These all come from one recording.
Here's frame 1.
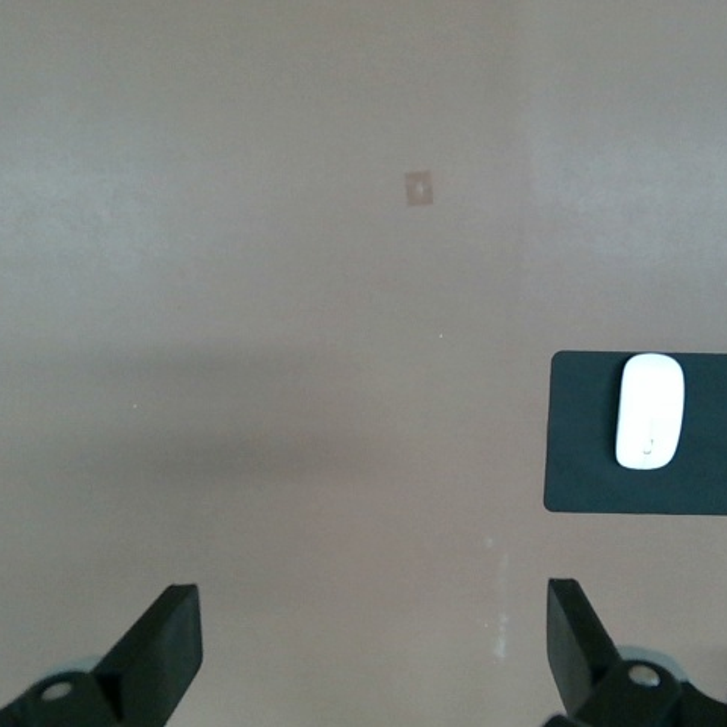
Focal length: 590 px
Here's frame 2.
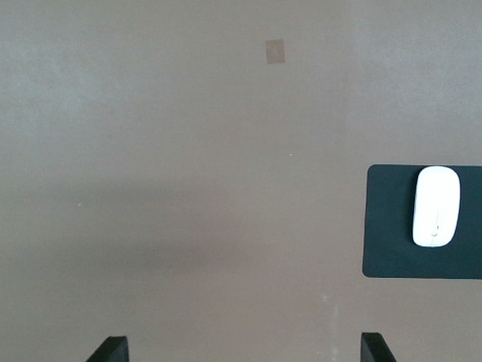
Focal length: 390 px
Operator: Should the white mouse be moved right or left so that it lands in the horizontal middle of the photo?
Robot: left
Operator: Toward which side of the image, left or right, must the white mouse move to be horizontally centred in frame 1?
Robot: left
